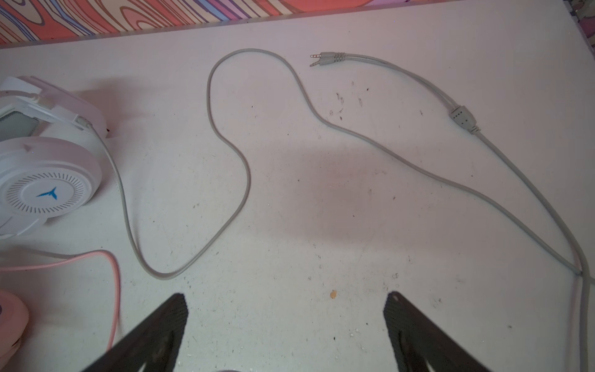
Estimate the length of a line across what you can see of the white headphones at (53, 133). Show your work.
Actual size ≈ 14.2 cm
Edges: (53, 86), (53, 216)
Size in the image = 216 - 86 = 130 px
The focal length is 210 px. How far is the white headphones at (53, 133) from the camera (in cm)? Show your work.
Depth = focal length * actual size / size in the image = 210 * 14.2 / 130 = 22.9 cm
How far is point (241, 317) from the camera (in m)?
0.214
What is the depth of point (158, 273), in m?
0.239
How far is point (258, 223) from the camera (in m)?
0.242
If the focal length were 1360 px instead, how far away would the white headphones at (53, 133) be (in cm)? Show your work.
Depth = focal length * actual size / size in the image = 1360 * 14.2 / 130 = 148.6 cm
